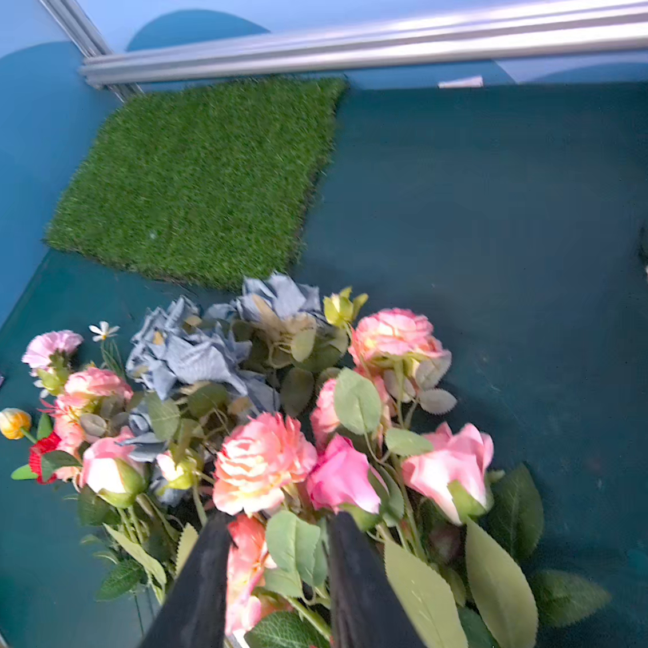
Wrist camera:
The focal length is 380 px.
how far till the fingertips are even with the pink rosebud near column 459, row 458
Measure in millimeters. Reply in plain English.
To be level with the pink rosebud near column 459, row 458, the gripper must still advance 137 mm.

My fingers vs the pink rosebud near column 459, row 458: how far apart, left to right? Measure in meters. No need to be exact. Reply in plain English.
To line the gripper up with the pink rosebud near column 459, row 458, it needs to move 0.12 m to the right.

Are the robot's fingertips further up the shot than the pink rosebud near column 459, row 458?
No.

